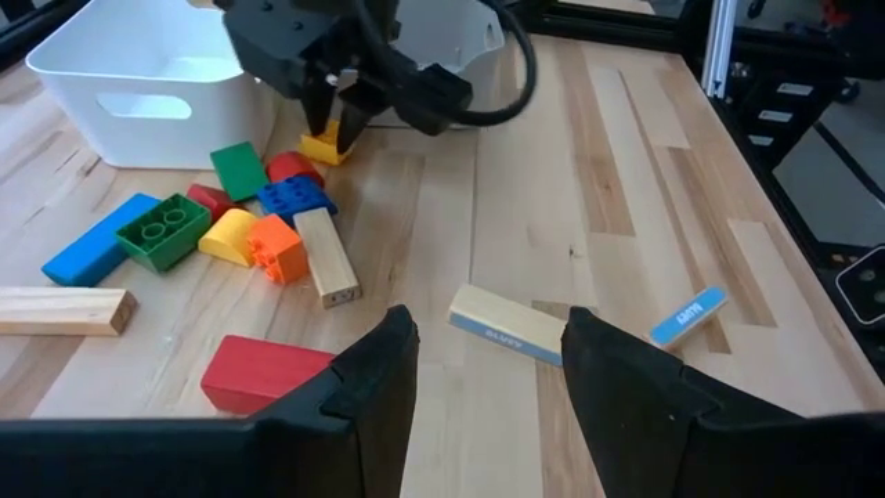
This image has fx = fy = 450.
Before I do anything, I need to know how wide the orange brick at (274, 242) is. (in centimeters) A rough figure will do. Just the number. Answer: 3
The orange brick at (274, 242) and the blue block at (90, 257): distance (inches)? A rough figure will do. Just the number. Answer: 4
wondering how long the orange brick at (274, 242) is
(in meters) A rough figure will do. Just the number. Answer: 0.04
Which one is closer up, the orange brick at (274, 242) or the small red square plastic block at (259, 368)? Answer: small red square plastic block
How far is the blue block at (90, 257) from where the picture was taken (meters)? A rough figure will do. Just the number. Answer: 0.27
